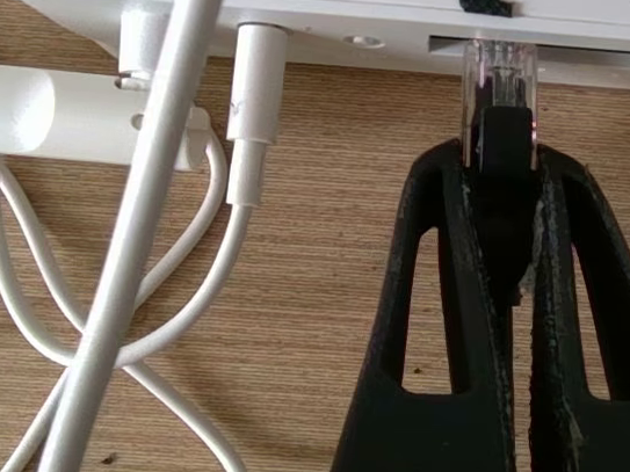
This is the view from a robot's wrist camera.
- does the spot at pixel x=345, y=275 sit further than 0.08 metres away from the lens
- Yes.
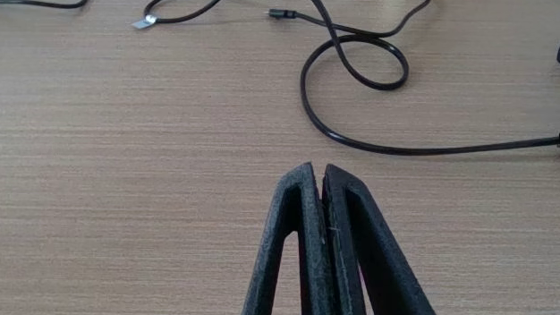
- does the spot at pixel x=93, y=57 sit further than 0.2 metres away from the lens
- Yes.
